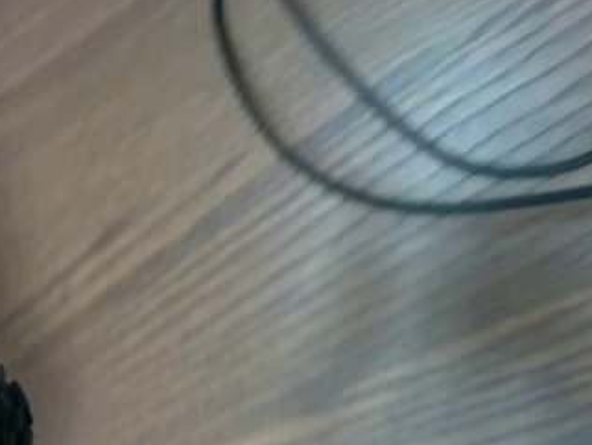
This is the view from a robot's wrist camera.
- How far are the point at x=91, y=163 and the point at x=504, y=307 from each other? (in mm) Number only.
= 213
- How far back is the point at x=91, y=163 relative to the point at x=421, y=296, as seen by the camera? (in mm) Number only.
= 53
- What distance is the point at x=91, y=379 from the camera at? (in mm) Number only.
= 313
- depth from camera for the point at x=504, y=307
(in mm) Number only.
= 249
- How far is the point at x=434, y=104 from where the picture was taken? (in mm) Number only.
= 257
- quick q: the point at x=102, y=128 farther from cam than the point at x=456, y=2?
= yes
